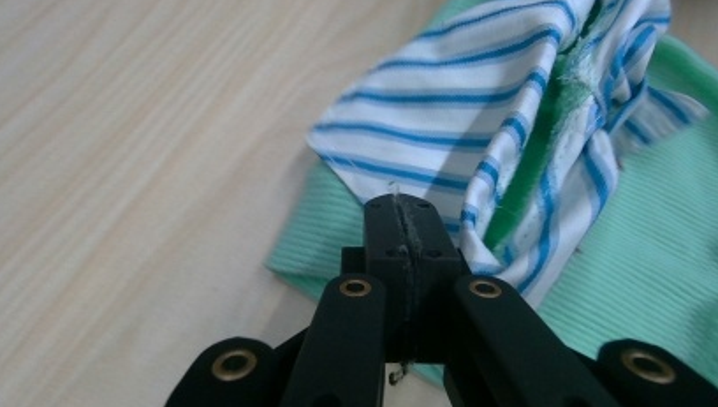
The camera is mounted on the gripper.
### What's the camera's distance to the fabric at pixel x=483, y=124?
5.1 in

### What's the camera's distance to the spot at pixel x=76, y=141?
6.5 in

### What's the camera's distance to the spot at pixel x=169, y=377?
4.9 in

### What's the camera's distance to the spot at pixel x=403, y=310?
3.0 in

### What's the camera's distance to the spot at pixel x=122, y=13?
7.8 in

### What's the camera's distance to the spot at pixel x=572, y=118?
4.9 in

